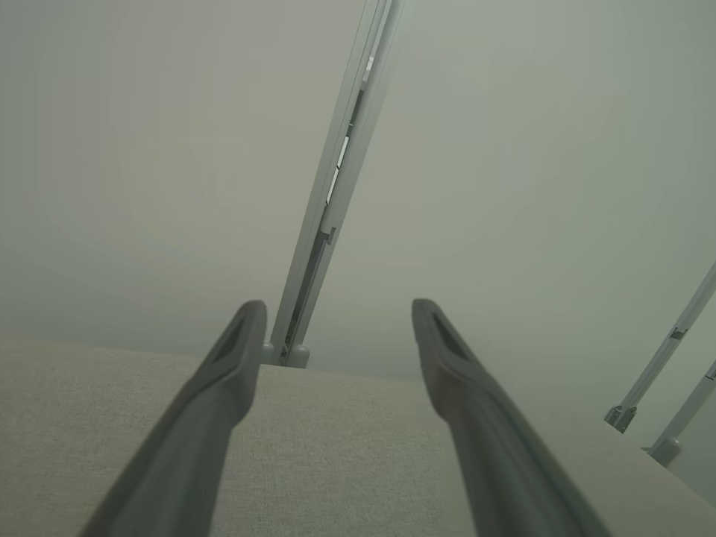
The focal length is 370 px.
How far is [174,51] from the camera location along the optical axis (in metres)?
0.534

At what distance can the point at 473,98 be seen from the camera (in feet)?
2.230

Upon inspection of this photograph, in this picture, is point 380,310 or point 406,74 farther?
point 380,310

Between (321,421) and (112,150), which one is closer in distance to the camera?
(321,421)

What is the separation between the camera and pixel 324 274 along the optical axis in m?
0.728

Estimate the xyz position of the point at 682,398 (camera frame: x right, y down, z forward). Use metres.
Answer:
(0.961, 0.385, 1.064)

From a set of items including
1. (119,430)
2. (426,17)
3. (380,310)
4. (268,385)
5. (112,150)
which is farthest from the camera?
(380,310)

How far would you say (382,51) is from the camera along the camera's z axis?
0.618m

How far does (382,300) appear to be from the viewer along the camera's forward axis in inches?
30.62

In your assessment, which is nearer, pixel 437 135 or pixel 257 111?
pixel 257 111

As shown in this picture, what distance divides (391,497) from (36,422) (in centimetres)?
29.4

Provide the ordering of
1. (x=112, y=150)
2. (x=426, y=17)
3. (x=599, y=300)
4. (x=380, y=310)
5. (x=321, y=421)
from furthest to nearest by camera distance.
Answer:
(x=599, y=300) > (x=380, y=310) > (x=426, y=17) > (x=112, y=150) > (x=321, y=421)

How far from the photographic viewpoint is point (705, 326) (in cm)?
100.1

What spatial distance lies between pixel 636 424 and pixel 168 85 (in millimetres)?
1442

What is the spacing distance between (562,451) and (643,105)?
2.362 ft

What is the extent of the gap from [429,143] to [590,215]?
1.407ft

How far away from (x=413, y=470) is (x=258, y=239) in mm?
464

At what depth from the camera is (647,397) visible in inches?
41.28

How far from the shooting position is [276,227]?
662mm

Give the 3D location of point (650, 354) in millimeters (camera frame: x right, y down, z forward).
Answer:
(853, 251, 1064)

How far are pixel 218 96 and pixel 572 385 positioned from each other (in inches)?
43.64

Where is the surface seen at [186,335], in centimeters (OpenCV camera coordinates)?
(-32.9, 13.0, 68.4)

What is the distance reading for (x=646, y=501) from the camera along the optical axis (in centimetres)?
43.8
